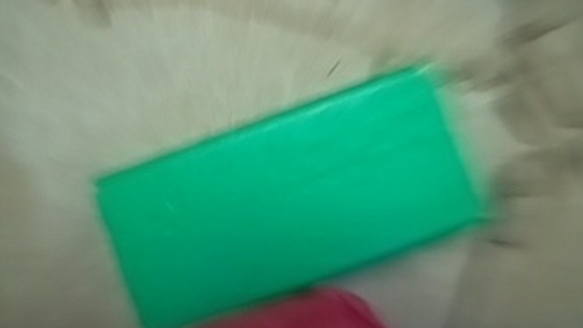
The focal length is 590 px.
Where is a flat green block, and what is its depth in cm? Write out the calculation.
Position in the image: (286, 214)
Edges: (118, 264), (462, 139)
Size in the image = √((462 − 118)² + (264 − 139)²) = 366 px
True size ≈ 6.2 cm
Distance from the camera = focal length × true size ÷ size in the image = 590 × 6.2 ÷ 366 = 10.0 cm
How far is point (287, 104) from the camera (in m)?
0.11
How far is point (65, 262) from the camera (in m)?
0.11
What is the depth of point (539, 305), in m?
0.11
